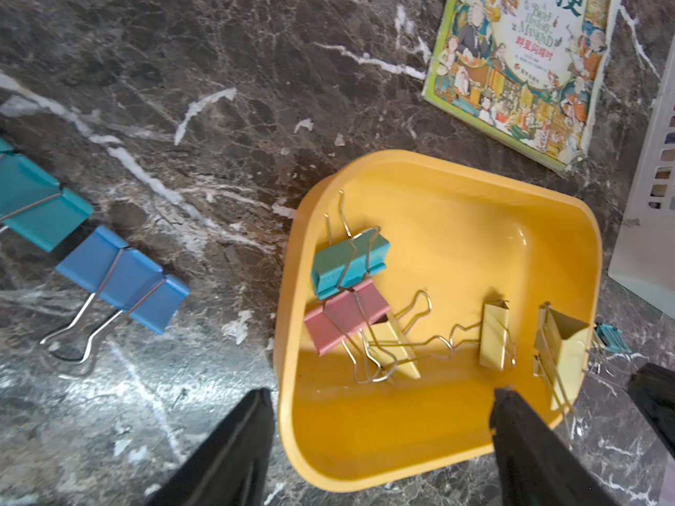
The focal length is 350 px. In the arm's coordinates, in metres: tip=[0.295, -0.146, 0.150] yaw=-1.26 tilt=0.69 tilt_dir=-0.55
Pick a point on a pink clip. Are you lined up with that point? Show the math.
Pink clip: pixel (343, 313)
Where the gripper would land if lowered straight down: (297, 326)
Error right in the picture ≈ 0.047 m
Error up in the picture ≈ -0.015 m (measured in the arm's xy plane; from this camera angle, the point appears above the landing spot)
Picture right, in the arm's axes = (cos(yaw), sin(yaw)) = (cos(-1.26), sin(-1.26)) = (0.306, -0.952)
Picture up, in the arm's axes = (-sin(yaw), cos(yaw)) = (0.952, 0.306)
Move = error right × picture right + error up × picture up = 0.047 × (0.306, -0.952) + (-0.015) × (0.952, 0.306) = (0.000, -0.049) m
Goal = tip + move = (0.295, -0.146) + (0.000, -0.049) = (0.295, -0.195) m
Distance to move = √(0.000² + (-0.049)²) = 0.049 m
Lined up (within 0.02 m)? 0.049 ≥ 0.02, so no
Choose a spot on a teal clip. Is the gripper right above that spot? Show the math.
Teal clip: pixel (348, 258)
Where the gripper would land if lowered straight down: (297, 326)
Error right in the picture ≈ 0.047 m
Error up in the picture ≈ 0.019 m
Picture right, in the arm's axes = (cos(yaw), sin(yaw)) = (cos(-1.26), sin(-1.26)) = (0.306, -0.952)
Picture up, in the arm's axes = (-sin(yaw), cos(yaw)) = (0.952, 0.306)
Move = error right × picture right + error up × picture up = 0.047 × (0.306, -0.952) + 0.019 × (0.952, 0.306) = (0.032, -0.039) m
Goal = tip + move = (0.295, -0.146) + (0.032, -0.039) = (0.327, -0.185) m
Distance to move = √(0.032² + (-0.039)²) = 0.050 m
Lined up (within 0.02 m)? 0.050 ≥ 0.02, so no
